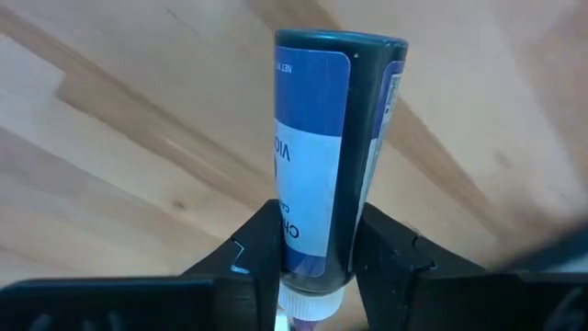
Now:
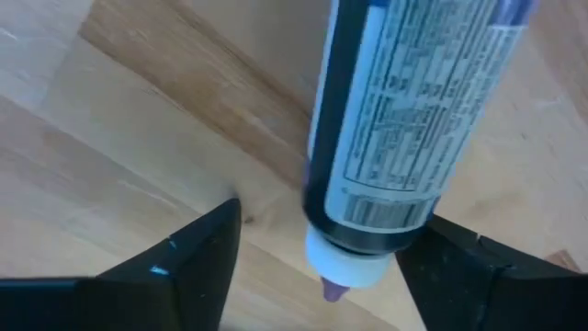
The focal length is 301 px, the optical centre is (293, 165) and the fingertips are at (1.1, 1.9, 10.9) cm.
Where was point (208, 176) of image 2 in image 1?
[147, 177]
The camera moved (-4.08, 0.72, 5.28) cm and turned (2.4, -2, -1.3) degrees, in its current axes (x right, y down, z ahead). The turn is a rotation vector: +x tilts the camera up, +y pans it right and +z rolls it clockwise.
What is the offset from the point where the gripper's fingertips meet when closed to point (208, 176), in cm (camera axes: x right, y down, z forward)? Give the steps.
In image 1: (147, 177)
Lens distortion: small
With the camera's turn undone = (147, 177) rotated by (-2.4, 2, 1.3) degrees = (159, 186)
Parallax in x = 159 - 208 = -49 px
Pixels from centre = 159 - 293 = -134 px
Depth = (focal length * move right - pixels from centre * move ahead) / parallax = (301 * (-4.08) - (-134) * 5.28) / (-49) = (-1228.08 - (-707.52)) / (-49) = -520.56 / (-49) = 10.6 cm
Right of the camera = (x - centre x) * depth / focal length = (208 - 293) * 10.6 / 301 = -3.0 cm
Down from the camera = (y - centre y) * depth / focal length = (176 - 165) * 10.6 / 301 = 0.4 cm
Offset = (right, down, depth) - fingertips = (-3.0, 0.4, 10.6) - (1.1, 1.9, 10.9) = (-4.1, -1.5, -0.3) cm
Is that point where the fingertips would close? maybe
